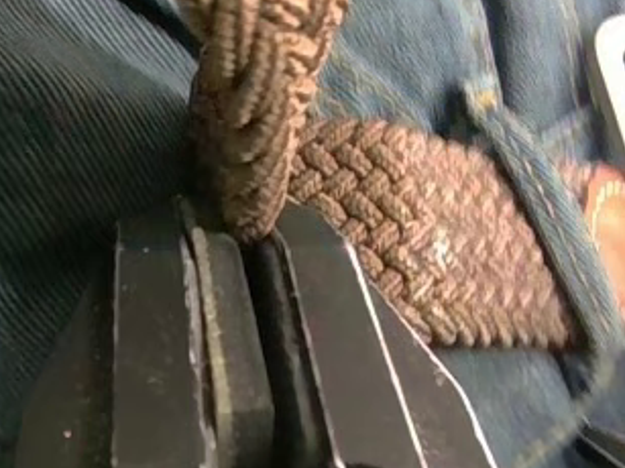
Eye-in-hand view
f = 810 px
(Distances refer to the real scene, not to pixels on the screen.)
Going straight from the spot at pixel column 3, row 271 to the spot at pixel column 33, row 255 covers 4 millimetres.
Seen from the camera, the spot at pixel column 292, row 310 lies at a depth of 70 millimetres.
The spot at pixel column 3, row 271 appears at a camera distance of 87 millimetres.
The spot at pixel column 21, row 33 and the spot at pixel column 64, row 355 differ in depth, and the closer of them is the spot at pixel column 64, row 355.
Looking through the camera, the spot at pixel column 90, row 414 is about 60 millimetres away.
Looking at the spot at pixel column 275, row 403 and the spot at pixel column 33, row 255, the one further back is the spot at pixel column 33, row 255.
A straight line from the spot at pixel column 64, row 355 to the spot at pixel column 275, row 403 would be 18 millimetres long.
